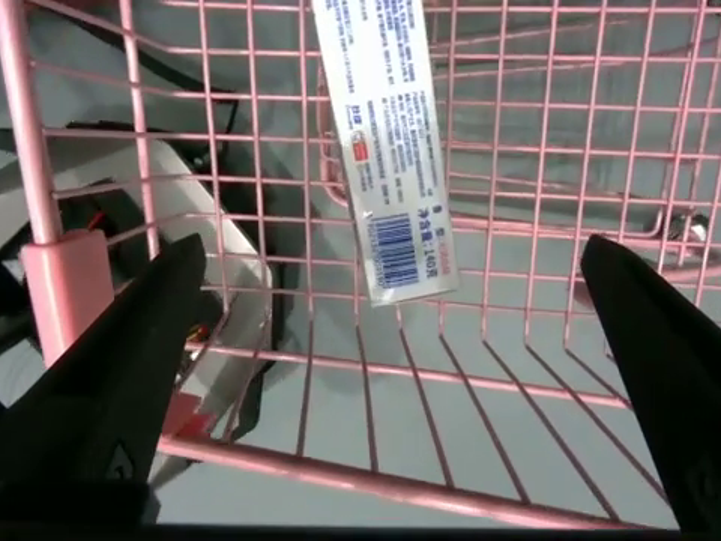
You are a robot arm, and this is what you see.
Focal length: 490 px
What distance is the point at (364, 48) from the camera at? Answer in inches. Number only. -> 7.4
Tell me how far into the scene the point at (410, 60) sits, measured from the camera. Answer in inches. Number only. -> 7.5
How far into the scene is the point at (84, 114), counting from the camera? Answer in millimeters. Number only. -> 800
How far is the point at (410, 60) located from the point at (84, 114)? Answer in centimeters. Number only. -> 79.5
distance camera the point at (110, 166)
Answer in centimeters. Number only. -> 65.5
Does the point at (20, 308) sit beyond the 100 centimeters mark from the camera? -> no
